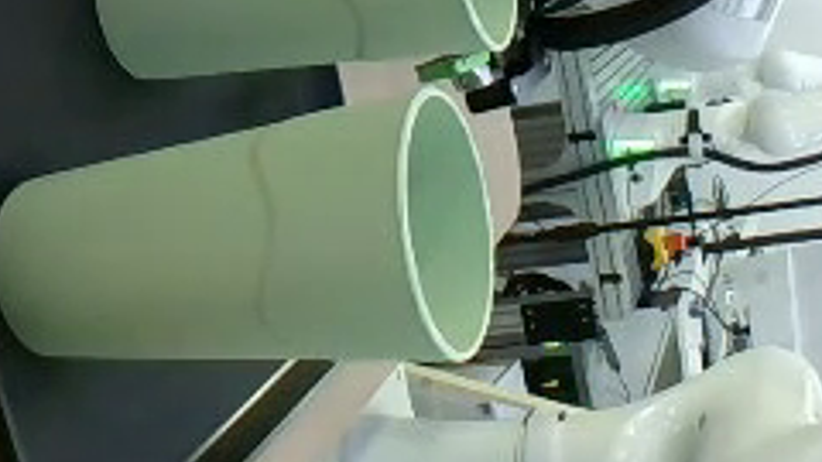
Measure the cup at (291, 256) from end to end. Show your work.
Actual span ≈ 16.7 cm
Edge pixels: (8, 318), (486, 214)
Span in the image = sqrt((486 - 8)^2 + (318 - 214)^2) = 489 px
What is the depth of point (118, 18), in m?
0.473
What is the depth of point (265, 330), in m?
0.369
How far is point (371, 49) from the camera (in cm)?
44.8
